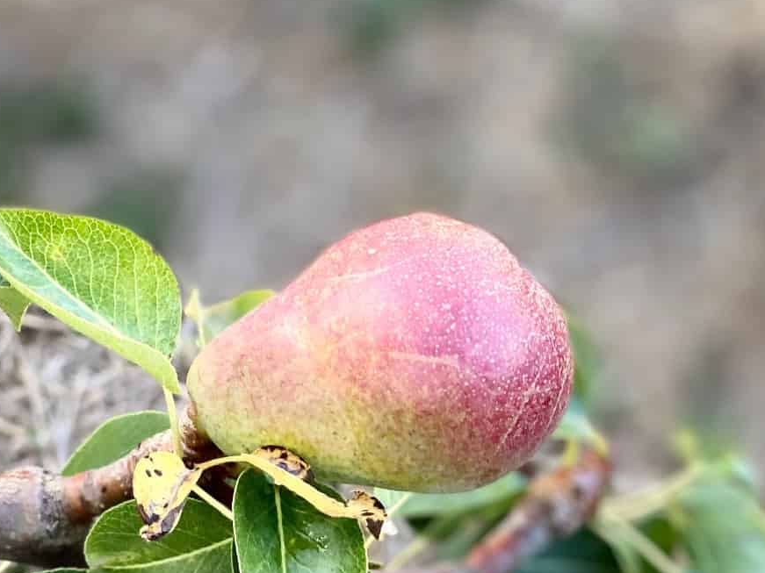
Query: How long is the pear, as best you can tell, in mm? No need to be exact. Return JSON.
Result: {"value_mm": 70}
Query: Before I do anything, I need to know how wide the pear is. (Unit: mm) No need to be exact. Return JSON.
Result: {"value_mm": 49}
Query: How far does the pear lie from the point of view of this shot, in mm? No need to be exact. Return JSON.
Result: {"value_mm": 350}
